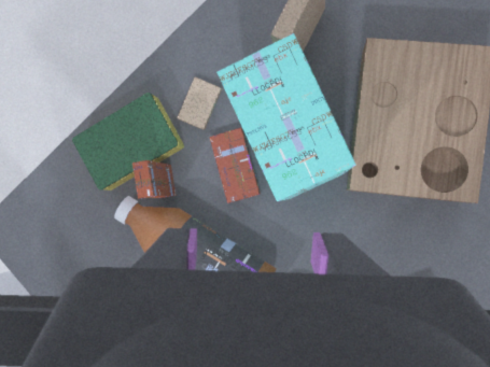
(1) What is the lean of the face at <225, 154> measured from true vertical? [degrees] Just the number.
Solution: 90
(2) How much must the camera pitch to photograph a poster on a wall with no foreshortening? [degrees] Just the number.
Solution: 83
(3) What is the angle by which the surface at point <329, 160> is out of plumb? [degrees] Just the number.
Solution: 90
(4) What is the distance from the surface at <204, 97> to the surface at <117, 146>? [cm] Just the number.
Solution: 11
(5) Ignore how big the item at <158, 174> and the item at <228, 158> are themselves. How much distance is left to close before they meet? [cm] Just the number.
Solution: 5
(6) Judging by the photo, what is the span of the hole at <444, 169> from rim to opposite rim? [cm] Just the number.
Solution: 5
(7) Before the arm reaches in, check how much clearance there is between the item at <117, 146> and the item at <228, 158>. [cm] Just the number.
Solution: 3
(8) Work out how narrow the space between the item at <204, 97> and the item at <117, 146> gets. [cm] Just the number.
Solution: 1
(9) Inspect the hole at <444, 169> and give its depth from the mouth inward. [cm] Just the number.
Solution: 3
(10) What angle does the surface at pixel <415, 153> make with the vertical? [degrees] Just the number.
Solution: 90
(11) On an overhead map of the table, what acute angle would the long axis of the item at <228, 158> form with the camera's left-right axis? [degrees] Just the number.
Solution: 74
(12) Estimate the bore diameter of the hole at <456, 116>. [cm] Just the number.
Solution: 4
